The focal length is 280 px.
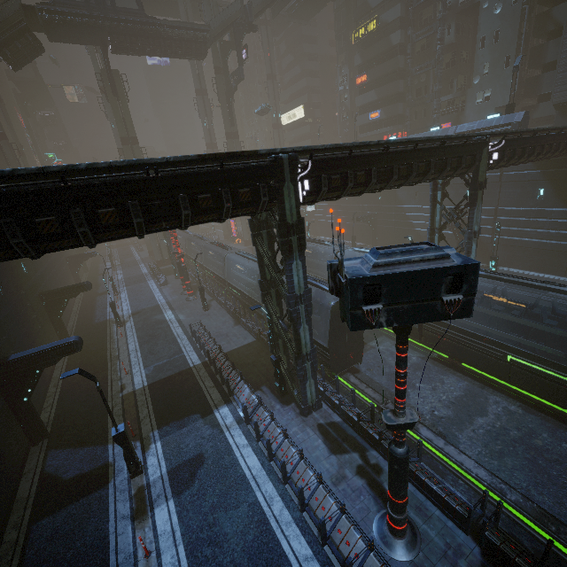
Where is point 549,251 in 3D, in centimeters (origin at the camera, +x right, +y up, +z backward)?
(2399, 291, -2555)

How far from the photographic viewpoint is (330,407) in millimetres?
14438

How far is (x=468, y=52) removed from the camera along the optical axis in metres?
39.8

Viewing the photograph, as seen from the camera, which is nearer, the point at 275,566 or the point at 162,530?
the point at 275,566

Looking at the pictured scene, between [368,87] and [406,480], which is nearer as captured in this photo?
[406,480]

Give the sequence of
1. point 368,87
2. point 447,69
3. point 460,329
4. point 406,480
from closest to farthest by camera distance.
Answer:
1. point 406,480
2. point 460,329
3. point 447,69
4. point 368,87

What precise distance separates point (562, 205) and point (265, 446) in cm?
3030

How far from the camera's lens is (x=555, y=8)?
30375 mm

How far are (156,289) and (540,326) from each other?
36.2 m

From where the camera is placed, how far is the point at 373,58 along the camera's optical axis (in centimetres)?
4503

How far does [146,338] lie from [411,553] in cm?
2203

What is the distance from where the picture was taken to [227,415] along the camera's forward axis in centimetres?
1490

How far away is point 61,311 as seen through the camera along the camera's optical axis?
944 inches

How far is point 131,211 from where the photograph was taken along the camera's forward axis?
25.4 ft

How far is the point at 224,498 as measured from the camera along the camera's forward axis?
11008 mm

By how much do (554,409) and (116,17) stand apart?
51135 mm

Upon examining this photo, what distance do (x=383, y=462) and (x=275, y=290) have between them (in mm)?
8783

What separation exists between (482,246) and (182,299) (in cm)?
3286

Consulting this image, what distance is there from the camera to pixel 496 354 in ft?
48.3

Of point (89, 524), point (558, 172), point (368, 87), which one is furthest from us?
point (368, 87)

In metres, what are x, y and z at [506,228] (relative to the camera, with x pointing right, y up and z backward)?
(21.80, 5.42, -27.73)

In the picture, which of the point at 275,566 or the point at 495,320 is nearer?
the point at 275,566

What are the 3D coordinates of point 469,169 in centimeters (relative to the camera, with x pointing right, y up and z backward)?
(1042, 639, -1592)
